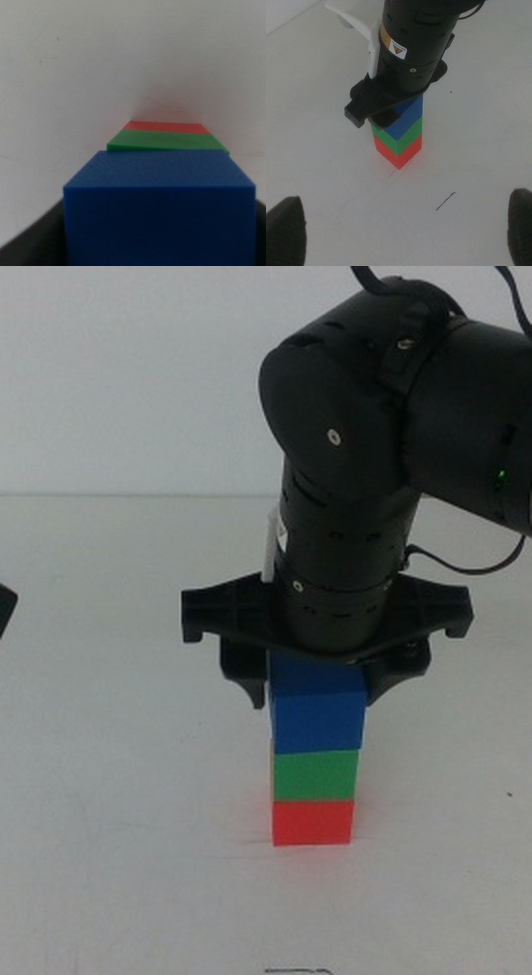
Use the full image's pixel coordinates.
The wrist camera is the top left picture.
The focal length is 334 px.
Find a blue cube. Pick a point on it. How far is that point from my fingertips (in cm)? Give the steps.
Where the fingertips would meet: at (158, 221), depth ~ 11.9 cm
Blue cube: at (157, 214), depth ~ 10.0 cm
Ahead = object depth - fingertip depth = 10.0 - 11.9 = -1.9 cm
Right of the fingertips ~ -0.1 cm
Down from the fingertips ~ -0.7 cm
Straight-line distance = sqrt(ahead**2 + right**2 + down**2) = sqrt((-1.9)**2 + (-0.1)**2 + (-0.7)**2) = 2.0 cm
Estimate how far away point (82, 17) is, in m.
0.22
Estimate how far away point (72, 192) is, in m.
0.10
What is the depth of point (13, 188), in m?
0.25
